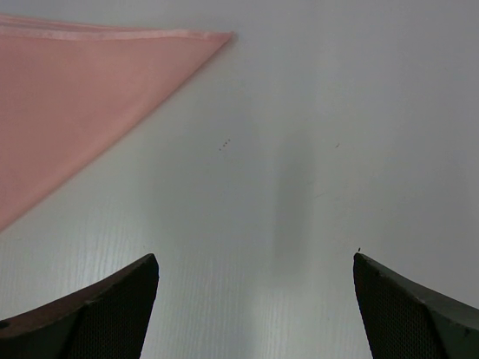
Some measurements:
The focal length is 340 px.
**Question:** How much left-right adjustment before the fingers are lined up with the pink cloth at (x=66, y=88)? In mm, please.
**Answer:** 171 mm left

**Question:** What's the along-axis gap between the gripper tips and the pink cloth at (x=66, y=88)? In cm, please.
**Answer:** 20.2 cm

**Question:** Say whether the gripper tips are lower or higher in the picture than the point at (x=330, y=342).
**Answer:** higher

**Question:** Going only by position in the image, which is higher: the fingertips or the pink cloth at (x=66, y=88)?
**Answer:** the pink cloth at (x=66, y=88)

